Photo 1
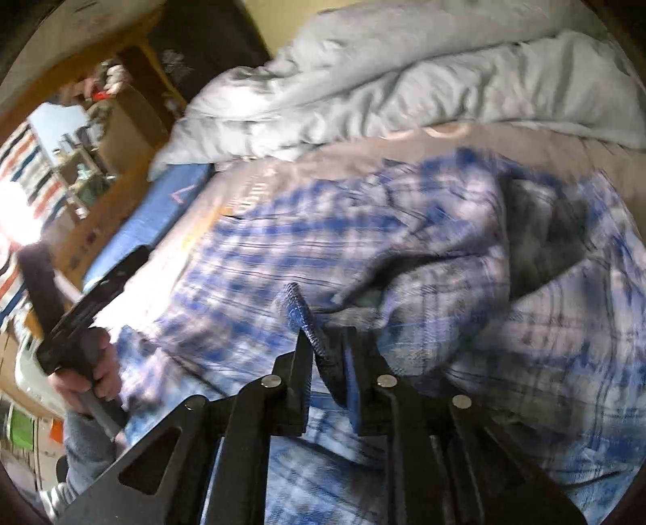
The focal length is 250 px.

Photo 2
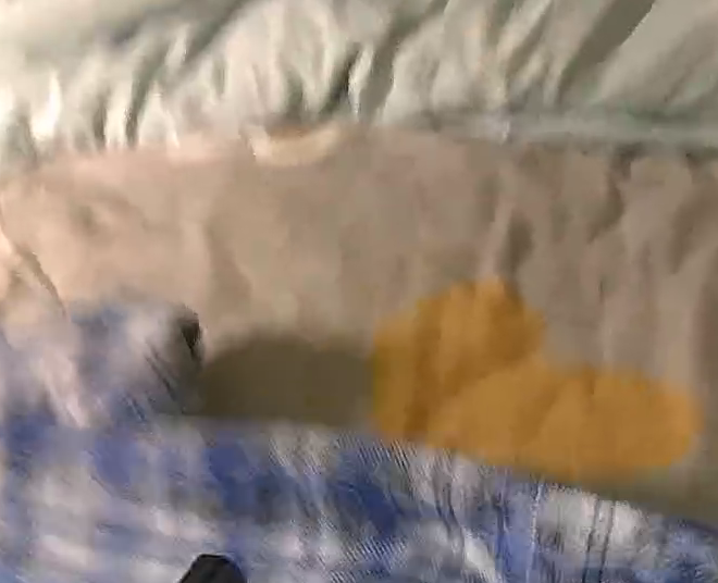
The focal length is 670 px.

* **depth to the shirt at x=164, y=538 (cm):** 19.1
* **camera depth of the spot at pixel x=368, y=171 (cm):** 41.5
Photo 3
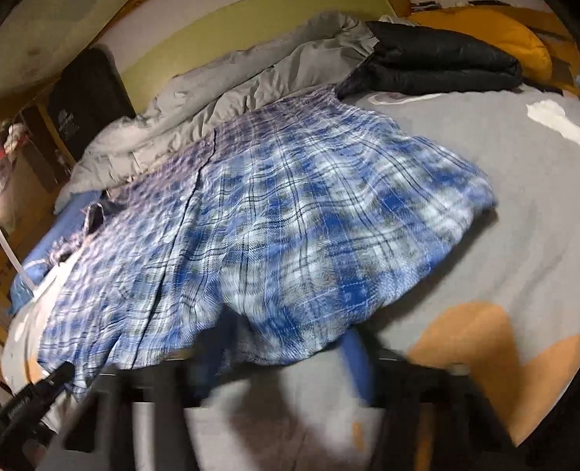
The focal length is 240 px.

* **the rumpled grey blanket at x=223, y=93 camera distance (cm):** 68.5
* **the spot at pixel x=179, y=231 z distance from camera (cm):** 23.4
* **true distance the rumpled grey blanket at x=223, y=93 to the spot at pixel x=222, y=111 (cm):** 7.3
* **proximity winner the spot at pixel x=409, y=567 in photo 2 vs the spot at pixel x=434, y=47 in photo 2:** spot at pixel x=409, y=567 in photo 2
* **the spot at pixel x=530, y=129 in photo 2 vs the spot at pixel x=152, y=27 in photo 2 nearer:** spot at pixel x=530, y=129 in photo 2
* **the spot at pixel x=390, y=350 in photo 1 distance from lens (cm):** 15.2
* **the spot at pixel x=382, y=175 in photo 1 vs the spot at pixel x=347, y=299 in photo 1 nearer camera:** spot at pixel x=347, y=299 in photo 1
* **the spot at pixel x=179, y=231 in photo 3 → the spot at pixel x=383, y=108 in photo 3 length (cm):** 32.0
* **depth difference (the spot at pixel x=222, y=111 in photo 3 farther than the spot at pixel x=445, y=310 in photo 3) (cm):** 60.2
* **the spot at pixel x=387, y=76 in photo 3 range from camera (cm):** 29.7
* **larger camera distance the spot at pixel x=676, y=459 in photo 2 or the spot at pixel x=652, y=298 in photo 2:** spot at pixel x=652, y=298 in photo 2
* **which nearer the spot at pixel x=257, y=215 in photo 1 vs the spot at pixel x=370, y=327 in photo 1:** spot at pixel x=370, y=327 in photo 1
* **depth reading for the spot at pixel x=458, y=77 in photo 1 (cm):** 23.4
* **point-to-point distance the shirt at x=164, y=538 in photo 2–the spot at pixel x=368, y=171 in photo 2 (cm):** 27.6
